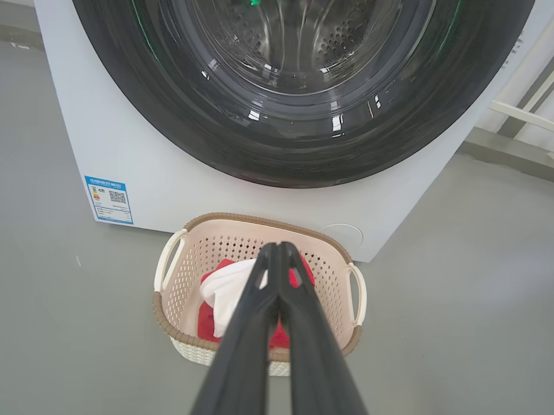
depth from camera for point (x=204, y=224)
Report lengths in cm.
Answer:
About 48.2 cm from the camera.
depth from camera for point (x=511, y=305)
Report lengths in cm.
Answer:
About 74.8 cm from the camera.
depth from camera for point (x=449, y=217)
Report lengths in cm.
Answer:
About 96.4 cm from the camera.
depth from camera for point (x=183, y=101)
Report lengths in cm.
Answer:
About 39.5 cm from the camera.
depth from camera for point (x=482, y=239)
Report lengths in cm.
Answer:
About 92.7 cm from the camera.
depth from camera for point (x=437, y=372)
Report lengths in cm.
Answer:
About 54.3 cm from the camera.
